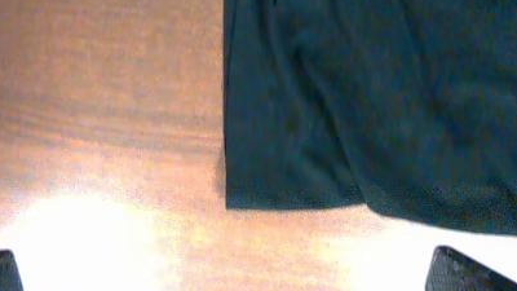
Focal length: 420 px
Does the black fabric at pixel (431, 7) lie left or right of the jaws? right
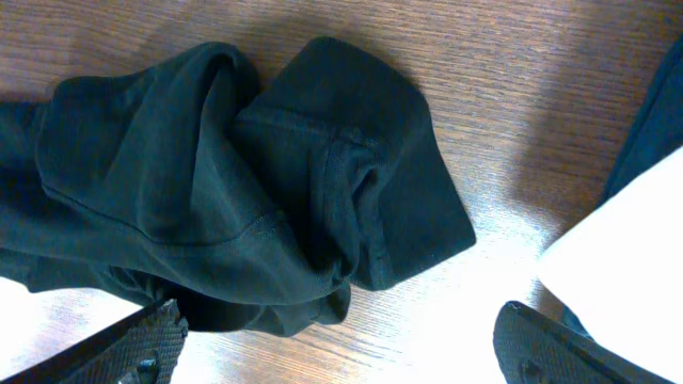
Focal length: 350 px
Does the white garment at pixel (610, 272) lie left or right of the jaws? right
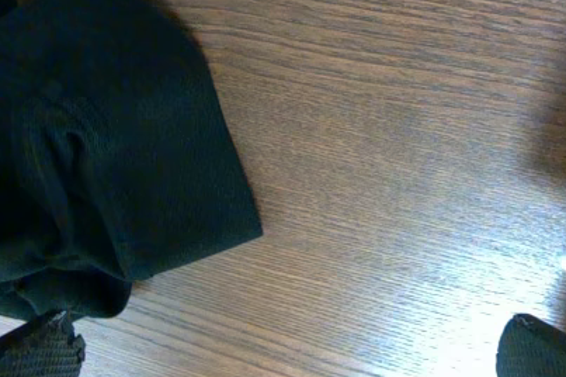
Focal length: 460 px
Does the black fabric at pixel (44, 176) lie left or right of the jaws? left
